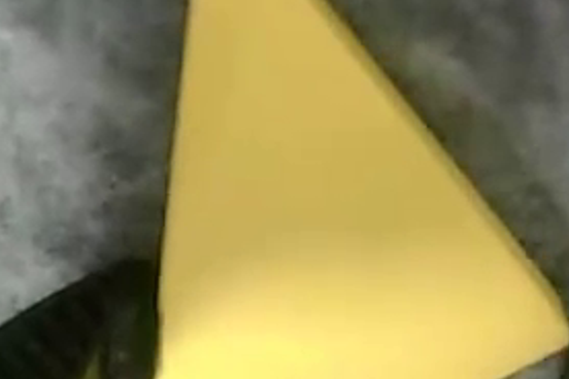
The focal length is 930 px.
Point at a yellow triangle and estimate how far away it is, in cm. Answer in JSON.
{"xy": [349, 293], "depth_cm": 10.8}
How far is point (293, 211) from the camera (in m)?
0.104
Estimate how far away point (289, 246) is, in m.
0.106
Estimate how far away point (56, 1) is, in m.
0.097
